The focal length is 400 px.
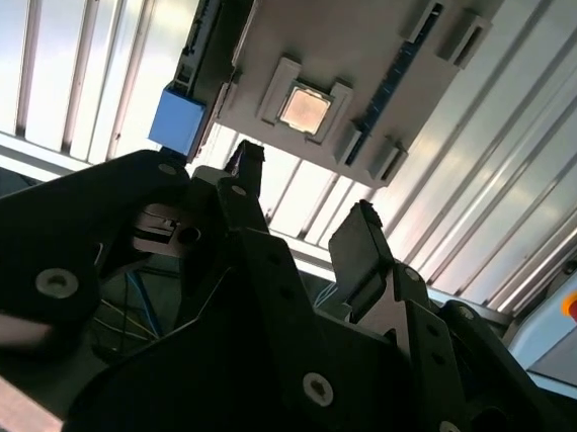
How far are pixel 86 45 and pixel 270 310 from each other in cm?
32.8

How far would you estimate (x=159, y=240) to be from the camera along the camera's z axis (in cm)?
10.5

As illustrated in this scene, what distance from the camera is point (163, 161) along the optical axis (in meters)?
0.110

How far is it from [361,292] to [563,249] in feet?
1.341

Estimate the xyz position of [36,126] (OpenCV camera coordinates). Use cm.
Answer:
(-22.5, -8.0, 34.9)

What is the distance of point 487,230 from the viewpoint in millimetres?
420

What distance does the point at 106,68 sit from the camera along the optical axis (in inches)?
12.84

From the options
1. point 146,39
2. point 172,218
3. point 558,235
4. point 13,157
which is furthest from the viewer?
point 558,235

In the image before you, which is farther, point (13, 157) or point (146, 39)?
point (13, 157)

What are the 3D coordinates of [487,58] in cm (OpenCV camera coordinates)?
(16.4, -13.0, 33.1)

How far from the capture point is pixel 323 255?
1.415ft

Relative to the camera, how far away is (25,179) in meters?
1.278

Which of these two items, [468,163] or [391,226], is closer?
[468,163]

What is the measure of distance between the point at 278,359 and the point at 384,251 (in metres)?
0.075

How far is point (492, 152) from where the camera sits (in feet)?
1.232

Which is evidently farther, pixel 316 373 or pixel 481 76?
pixel 481 76

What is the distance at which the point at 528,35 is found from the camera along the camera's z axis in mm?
324

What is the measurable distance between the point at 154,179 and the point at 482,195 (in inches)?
14.71

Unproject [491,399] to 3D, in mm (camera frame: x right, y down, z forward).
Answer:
(50, 46, 100)

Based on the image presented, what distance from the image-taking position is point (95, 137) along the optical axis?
356mm

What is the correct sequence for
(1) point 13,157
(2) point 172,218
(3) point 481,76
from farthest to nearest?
(1) point 13,157 > (3) point 481,76 > (2) point 172,218

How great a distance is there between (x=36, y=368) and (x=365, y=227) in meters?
0.110

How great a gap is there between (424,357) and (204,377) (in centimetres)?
4.8
